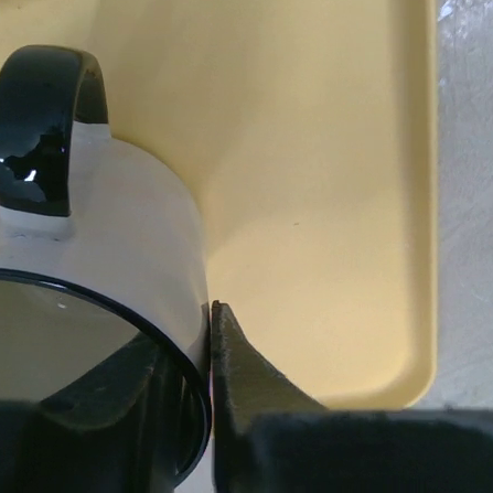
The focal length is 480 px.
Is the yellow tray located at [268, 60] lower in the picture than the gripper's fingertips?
Nope.
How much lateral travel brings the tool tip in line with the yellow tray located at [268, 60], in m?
Close to 0.022 meters right.
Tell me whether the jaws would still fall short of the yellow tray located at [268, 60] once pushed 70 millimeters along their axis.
Nope
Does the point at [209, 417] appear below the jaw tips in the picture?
Yep.
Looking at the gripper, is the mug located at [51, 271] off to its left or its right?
Left, that's it.
